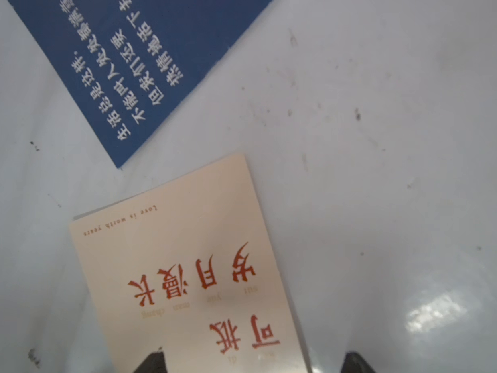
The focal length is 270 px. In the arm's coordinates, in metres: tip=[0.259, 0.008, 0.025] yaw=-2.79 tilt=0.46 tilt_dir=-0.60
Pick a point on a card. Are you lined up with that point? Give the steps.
Card: pixel (179, 265)
Spot straight below the gripper: (264, 347)
Error right in the image ≈ -0.038 m
Error up in the image ≈ 0.029 m
Image right, in the arm's axes = (cos(yaw), sin(yaw)) = (cos(-2.79), sin(-2.79)) = (-0.939, -0.344)
Image up, in the arm's axes = (-sin(yaw), cos(yaw)) = (0.344, -0.939)
Move = error right × image right + error up × image up = -0.038 × (-0.939, -0.344) + 0.029 × (0.344, -0.939) = (0.046, -0.014) m
Target = tip + move = (0.259, 0.008) + (0.046, -0.014) = (0.305, -0.006) m
Length of the move = √(0.046² + (-0.014)²) = 0.048 m
Lined up (within 0.02 m)? 0.048 ≥ 0.02, so no
